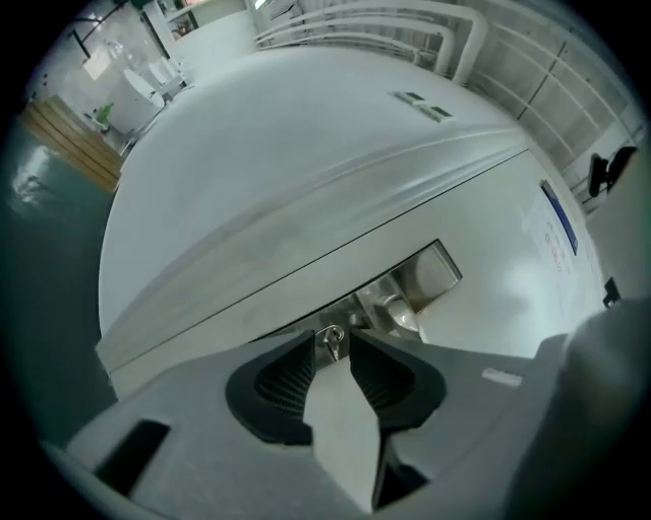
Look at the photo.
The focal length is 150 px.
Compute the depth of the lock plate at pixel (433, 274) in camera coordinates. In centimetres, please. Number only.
18.4

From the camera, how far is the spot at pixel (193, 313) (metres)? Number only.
0.188

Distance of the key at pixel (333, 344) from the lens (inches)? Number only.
6.7

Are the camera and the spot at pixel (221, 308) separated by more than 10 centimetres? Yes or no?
yes

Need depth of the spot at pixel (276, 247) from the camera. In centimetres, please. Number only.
20.2

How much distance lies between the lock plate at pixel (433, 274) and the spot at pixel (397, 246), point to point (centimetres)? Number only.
6.4

